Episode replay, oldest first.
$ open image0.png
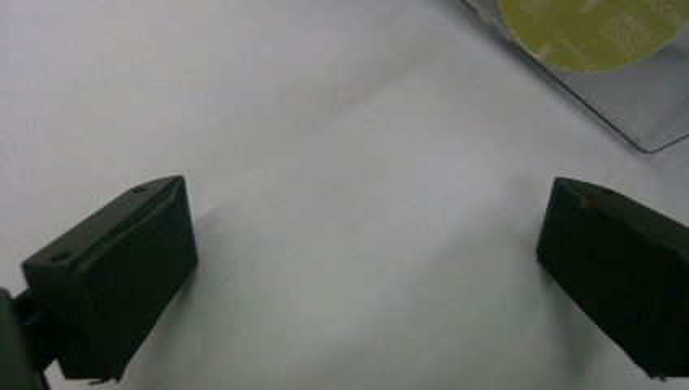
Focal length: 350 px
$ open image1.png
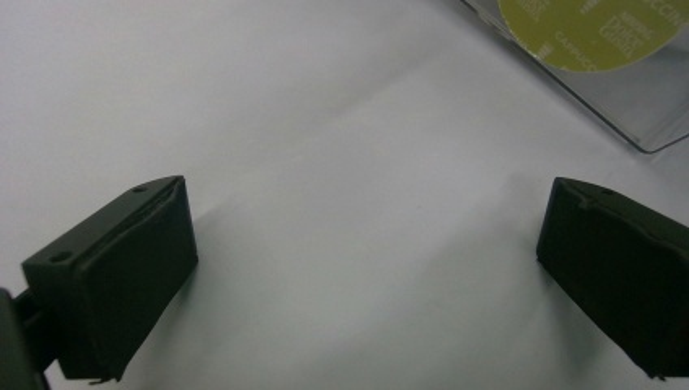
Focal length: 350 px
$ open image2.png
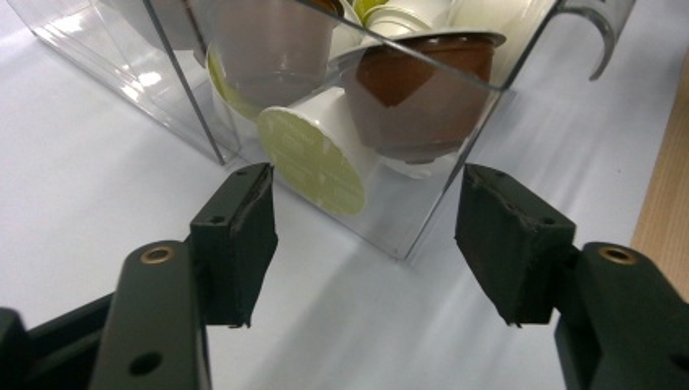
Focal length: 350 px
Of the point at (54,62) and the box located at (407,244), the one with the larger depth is the point at (54,62).
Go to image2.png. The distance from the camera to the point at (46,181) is 17.7 cm.
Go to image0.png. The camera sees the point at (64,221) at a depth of 10.1 cm.
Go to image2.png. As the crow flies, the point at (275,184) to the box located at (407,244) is 7.2 cm.
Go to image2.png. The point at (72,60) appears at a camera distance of 22.6 cm.
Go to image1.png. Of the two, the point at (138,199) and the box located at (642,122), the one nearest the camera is the point at (138,199).
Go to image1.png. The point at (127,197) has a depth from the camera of 7.3 cm.
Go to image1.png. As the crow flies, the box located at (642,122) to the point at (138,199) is 14.8 cm.
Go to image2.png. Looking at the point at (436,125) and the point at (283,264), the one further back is the point at (283,264).
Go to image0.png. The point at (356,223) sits 10.2 cm from the camera.
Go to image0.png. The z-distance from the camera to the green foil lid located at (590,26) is 9.6 cm.
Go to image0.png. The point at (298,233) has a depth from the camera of 10.1 cm.
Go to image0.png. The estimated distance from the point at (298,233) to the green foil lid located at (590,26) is 9.9 cm.
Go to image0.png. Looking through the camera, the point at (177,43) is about 12.8 cm away.
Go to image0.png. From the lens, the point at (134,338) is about 6.4 cm away.
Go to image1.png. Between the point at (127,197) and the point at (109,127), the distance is 5.6 cm.
